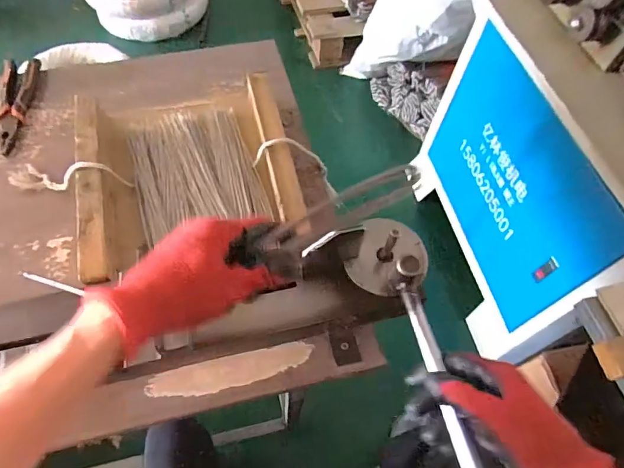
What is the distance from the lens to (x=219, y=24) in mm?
1720

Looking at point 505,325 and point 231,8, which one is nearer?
point 505,325

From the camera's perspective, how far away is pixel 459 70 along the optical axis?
44.34 inches

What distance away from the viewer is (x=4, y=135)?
23.66 inches

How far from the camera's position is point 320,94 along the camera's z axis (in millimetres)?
1791

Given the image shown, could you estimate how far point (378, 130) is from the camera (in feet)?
5.61

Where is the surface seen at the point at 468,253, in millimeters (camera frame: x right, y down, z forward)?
(427, 54, 1190)

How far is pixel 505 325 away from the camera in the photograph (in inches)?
42.25

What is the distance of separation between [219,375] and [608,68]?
89.0 centimetres

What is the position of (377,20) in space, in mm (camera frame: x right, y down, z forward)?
(224, -732, 1474)

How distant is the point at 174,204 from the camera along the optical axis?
0.55 metres

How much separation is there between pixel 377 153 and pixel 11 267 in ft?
4.66

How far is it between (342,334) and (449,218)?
0.85 meters

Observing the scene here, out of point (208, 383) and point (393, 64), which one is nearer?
point (208, 383)

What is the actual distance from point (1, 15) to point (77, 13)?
0.947 feet

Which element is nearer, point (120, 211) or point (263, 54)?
point (120, 211)

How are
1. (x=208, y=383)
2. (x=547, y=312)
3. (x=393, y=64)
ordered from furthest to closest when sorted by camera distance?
1. (x=393, y=64)
2. (x=547, y=312)
3. (x=208, y=383)

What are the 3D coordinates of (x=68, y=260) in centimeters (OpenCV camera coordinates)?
(-30.9, 3.4, 52.8)

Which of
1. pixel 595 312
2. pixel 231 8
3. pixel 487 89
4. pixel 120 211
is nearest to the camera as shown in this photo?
pixel 120 211

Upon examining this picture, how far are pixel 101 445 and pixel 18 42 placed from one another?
1691 millimetres

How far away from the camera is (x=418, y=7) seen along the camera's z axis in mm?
1360

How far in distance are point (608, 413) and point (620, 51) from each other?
2.076 feet

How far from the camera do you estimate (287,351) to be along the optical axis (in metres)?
0.49
